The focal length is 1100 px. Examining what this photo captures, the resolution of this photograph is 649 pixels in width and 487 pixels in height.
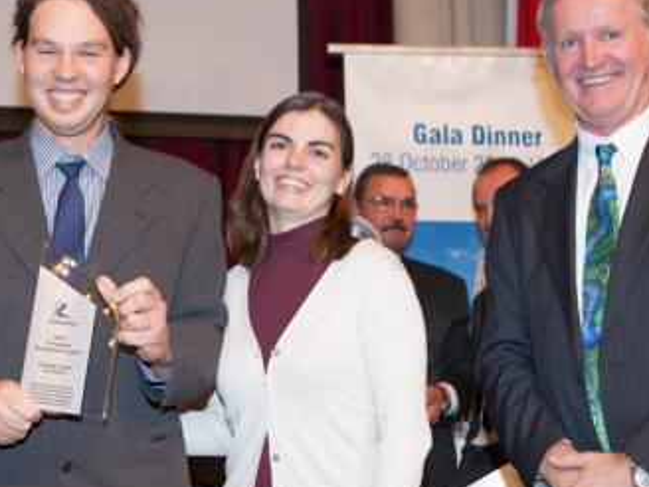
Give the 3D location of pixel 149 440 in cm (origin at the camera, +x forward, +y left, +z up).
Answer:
(214, 35, -39)

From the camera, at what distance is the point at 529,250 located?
2.47 m

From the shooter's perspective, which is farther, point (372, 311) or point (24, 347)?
point (372, 311)

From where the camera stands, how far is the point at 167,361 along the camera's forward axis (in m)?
2.08

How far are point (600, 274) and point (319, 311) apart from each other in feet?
2.00

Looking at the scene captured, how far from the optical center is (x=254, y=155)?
9.14ft

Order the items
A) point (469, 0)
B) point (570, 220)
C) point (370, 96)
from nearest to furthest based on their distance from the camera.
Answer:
1. point (570, 220)
2. point (370, 96)
3. point (469, 0)

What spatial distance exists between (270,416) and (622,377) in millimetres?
752

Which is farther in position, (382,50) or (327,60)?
(327,60)

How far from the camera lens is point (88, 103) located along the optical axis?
224cm

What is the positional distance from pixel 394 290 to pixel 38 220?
0.83m

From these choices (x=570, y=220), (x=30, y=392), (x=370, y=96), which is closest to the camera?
(x=30, y=392)

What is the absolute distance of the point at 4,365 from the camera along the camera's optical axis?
2.07m

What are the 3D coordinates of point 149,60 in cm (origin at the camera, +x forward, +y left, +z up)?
(643, 103, 108)

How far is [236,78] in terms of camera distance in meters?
6.58

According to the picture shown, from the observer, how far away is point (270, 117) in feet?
8.98

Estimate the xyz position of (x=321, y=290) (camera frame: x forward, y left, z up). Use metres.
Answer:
(2.54, 0.01, -0.11)

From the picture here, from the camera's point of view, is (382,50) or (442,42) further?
(442,42)

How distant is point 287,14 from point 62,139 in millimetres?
4564

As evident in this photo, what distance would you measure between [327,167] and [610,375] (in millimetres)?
845

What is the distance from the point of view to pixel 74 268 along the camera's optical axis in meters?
1.98

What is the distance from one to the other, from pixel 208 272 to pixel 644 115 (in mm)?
992

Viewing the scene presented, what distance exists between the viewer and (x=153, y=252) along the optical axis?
7.28ft
